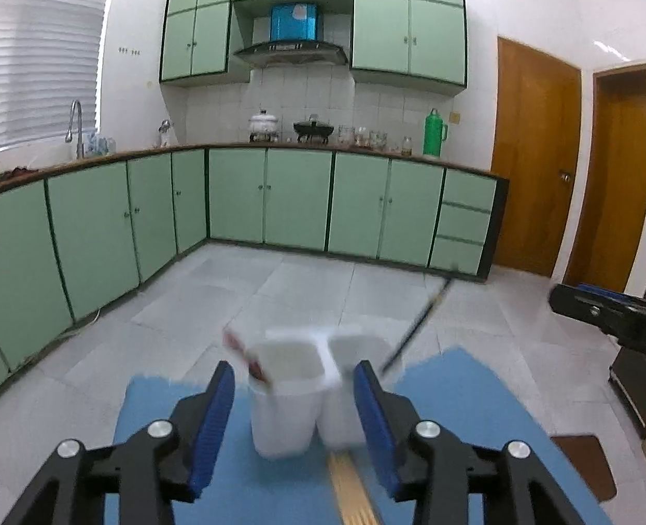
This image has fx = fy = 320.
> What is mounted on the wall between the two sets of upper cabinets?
a range hood
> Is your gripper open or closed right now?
open
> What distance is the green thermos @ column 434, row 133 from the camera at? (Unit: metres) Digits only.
1.88
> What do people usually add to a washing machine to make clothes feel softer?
fabric softener
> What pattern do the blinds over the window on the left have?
horizontal slats
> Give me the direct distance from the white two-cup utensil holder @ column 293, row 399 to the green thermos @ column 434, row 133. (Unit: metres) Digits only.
2.05
